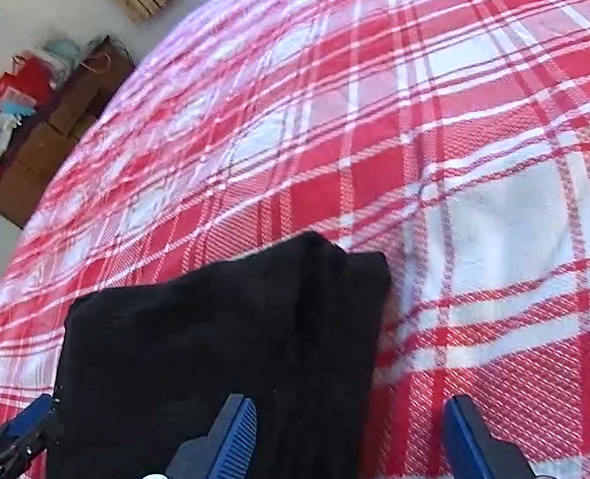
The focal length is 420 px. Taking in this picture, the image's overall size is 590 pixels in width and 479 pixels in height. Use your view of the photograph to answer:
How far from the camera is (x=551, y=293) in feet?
0.355

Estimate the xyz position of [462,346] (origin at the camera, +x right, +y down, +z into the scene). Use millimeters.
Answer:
(52, 33, 121)

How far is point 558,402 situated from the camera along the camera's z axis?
3.52 inches

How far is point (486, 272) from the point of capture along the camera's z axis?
0.129 m

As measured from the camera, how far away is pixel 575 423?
8.2cm

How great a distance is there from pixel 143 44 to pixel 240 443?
2845mm

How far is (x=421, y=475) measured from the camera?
0.104 m

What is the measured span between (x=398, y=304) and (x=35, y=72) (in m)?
2.902

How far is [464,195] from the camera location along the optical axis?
151 millimetres

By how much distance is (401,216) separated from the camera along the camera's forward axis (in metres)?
0.173

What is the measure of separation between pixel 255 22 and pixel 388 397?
25.57 inches

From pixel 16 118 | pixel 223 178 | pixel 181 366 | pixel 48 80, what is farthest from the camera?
pixel 48 80

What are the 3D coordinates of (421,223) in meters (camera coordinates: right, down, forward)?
(0.049, -0.007, 0.161)

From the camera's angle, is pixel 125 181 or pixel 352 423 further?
pixel 125 181

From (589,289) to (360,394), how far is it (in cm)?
8.2

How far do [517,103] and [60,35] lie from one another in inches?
122.80

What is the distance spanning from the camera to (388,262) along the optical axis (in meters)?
0.163

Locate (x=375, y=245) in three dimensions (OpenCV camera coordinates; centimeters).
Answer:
(3.4, 0.2, 17.5)

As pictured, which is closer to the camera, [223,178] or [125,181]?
[223,178]

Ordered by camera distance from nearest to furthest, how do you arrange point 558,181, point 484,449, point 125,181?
point 484,449 → point 558,181 → point 125,181

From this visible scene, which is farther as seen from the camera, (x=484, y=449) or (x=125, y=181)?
(x=125, y=181)

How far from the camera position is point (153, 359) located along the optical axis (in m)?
0.187

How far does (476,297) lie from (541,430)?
0.049m
